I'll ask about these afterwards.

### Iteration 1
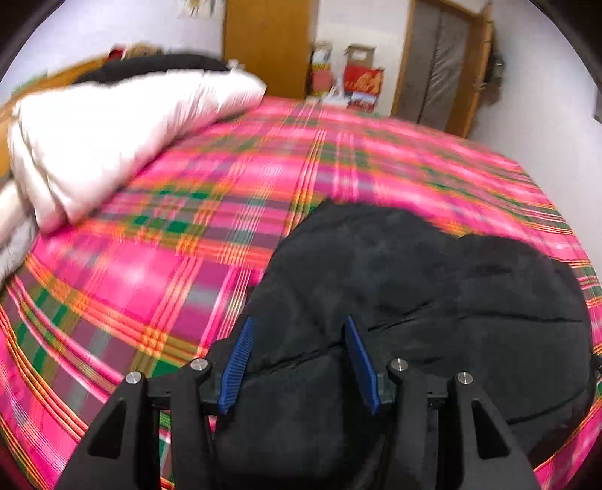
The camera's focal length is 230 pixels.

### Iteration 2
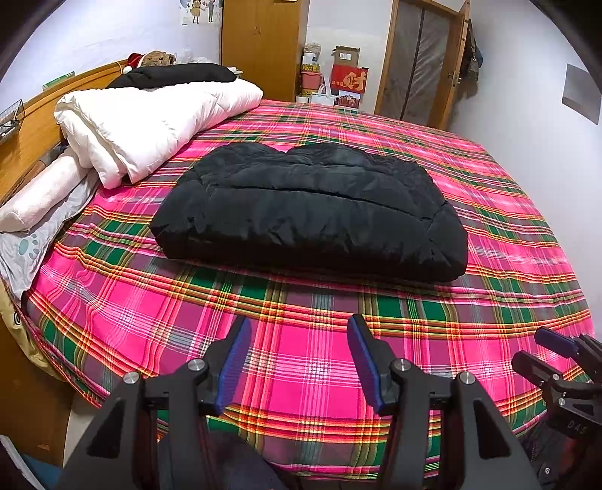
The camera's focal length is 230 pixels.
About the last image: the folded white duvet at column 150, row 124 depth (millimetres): 462
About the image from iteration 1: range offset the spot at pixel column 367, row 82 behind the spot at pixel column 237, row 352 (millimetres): 1634
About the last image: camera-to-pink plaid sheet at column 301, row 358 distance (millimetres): 253
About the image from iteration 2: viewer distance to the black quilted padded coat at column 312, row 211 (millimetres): 278
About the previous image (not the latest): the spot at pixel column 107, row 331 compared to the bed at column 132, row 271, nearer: spot at pixel column 107, row 331
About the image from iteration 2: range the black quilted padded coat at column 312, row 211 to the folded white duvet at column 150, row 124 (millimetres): 556
